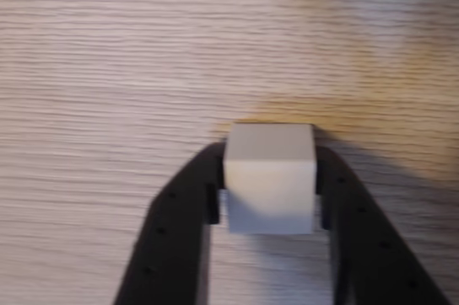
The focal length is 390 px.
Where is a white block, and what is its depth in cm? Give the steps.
Location: (269, 179)
Edge pixels: (223, 178), (315, 179)
Size in the image = sqrt((315 - 223)^2 + (179 - 178)^2) = 92 px
True size: about 2.8 cm
Distance = focal length * true size / size in the image = 390 * 2.8 / 92 = 11.9 cm
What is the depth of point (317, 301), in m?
0.155
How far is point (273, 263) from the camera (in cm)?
15.2
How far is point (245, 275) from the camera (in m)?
0.154
